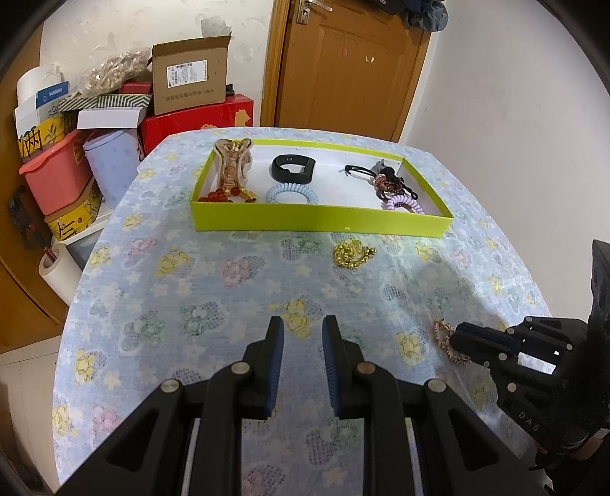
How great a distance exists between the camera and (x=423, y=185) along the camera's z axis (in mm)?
282

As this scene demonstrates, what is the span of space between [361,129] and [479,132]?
683 mm

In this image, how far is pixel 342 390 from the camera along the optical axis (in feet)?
0.230

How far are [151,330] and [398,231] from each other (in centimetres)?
24.7

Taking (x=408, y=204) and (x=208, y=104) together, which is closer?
(x=408, y=204)

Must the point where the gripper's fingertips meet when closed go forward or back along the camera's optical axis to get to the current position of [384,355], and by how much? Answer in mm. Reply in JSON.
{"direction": "forward", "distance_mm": 21}

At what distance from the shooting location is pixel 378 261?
21.0cm

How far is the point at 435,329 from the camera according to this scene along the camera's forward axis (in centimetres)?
16.9

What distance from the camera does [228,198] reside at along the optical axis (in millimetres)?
237

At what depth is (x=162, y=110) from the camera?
53.1cm

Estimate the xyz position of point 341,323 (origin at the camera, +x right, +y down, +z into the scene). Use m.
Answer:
(0.029, 0.045, 0.165)

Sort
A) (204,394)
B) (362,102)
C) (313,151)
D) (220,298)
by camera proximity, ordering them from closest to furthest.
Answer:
(204,394), (220,298), (313,151), (362,102)

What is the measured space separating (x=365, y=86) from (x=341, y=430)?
1291 millimetres

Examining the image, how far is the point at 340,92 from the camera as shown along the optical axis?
2.904 feet

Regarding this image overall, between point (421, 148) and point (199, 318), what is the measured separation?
157.8 cm

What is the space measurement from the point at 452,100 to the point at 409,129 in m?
0.394

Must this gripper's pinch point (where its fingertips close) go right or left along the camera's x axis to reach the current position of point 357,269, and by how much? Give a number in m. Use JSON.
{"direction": "right", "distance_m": 0.049}

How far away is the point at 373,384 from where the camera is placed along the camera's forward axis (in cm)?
6.8

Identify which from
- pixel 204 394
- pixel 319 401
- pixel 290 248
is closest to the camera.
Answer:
pixel 204 394

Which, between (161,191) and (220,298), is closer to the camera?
(220,298)

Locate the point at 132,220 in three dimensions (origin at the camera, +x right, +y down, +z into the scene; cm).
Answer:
(-18.3, -4.5, 20.4)

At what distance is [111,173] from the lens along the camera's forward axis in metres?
0.496

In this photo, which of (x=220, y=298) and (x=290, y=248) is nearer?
(x=220, y=298)

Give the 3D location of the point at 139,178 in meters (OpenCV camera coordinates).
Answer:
(-0.227, -0.117, 0.256)

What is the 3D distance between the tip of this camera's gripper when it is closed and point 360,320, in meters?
0.059

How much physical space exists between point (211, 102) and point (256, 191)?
0.621 meters

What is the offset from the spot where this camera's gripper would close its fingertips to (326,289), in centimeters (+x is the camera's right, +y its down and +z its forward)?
(1.9, -1.3, 5.2)
